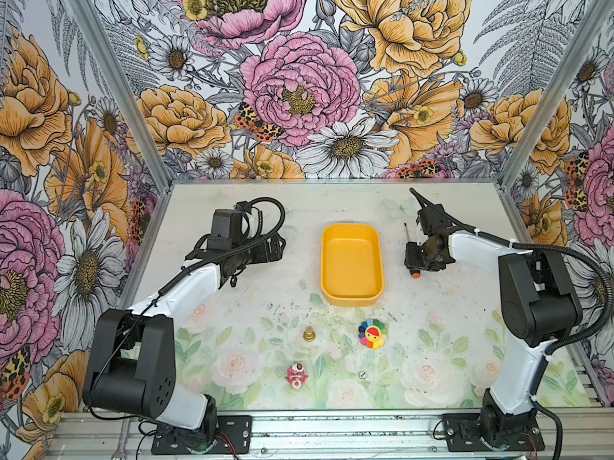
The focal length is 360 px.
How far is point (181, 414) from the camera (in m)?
0.580
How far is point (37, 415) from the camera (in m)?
0.711
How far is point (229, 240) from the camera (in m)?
0.709
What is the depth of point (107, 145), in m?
0.951
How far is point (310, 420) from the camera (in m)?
0.787
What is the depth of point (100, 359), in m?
0.451
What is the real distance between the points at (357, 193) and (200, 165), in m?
0.550
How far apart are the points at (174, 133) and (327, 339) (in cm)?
77.7
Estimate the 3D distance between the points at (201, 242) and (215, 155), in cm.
55.5
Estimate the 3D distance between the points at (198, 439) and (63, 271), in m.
0.461
